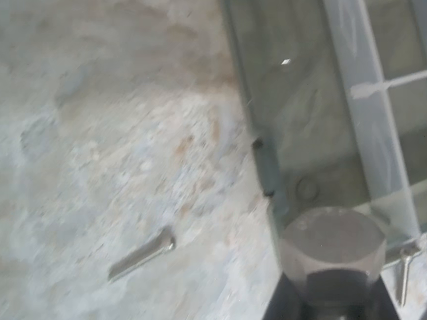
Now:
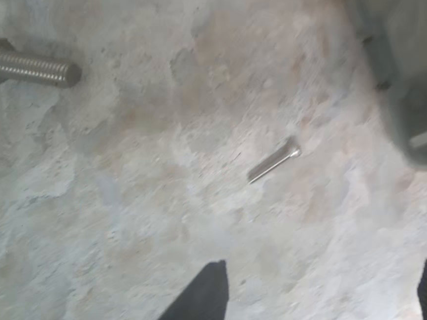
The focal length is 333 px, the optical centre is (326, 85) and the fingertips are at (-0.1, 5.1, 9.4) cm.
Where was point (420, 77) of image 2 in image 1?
[311, 170]
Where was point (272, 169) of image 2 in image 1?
[140, 265]
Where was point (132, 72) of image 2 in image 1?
out of view
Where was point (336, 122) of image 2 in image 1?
[219, 211]
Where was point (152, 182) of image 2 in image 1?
out of view
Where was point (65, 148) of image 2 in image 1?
out of view
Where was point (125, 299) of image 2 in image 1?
out of view
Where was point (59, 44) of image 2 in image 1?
out of view
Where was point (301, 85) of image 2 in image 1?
[184, 170]
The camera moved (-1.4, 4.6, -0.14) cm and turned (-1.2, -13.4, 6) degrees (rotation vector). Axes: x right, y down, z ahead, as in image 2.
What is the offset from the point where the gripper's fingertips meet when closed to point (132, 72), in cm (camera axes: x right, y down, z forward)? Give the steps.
Match in image 1: out of view, so can't triangulate
Estimated depth ≈ 19.9 cm
Right of the camera = (x - centre x) * depth / focal length = (132 - 326) * 19.9 / 333 = -11.6 cm
Down from the camera = (y - centre y) * depth / focal length = (72 - 85) * 19.9 / 333 = -0.8 cm
From the fingertips = (right, down, depth) - fingertips = (-11.6, -0.8, 19.9) - (-0.1, 5.1, 9.4) = (-11.5, -5.9, 10.5) cm
Is that point where the fingertips would close? no
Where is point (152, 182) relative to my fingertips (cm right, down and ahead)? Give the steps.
Match in image 1: out of view, so can't triangulate
Estimated depth ≈ 19.5 cm
Right of the camera ≈ -10.2 cm
Down from the camera ≈ 5.3 cm
From the fingertips = (right, down, depth) - fingertips = (-10.2, 5.3, 19.5) - (-0.1, 5.1, 9.4) = (-10.1, 0.2, 10.1) cm
Is that point where the fingertips would close? no
